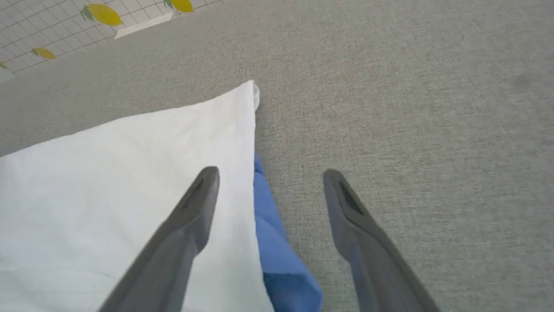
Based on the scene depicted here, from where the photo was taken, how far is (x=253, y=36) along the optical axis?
0.256 m

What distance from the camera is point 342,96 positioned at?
0.614 ft

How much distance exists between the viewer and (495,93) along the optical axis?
0.531 feet

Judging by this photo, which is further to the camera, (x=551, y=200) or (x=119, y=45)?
(x=119, y=45)

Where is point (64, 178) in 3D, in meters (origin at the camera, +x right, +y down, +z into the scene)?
(-0.177, 0.019, 0.212)

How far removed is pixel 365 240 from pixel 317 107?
0.125 meters

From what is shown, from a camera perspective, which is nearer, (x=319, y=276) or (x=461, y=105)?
(x=319, y=276)

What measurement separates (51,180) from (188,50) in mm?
175

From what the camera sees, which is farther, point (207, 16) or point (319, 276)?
point (207, 16)

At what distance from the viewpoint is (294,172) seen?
6.65 inches

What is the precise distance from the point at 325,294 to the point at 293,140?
92mm

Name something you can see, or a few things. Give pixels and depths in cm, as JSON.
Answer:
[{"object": "white fabric", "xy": [90, 211], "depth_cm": 18.7}]

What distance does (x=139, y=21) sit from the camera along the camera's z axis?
2.804 feet

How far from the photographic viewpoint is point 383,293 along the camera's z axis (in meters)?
0.063

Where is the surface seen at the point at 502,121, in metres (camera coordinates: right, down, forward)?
(0.125, -0.019, 0.153)

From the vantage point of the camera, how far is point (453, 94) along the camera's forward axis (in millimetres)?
168

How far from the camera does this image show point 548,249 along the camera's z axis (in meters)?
0.122

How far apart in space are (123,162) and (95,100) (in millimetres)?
120
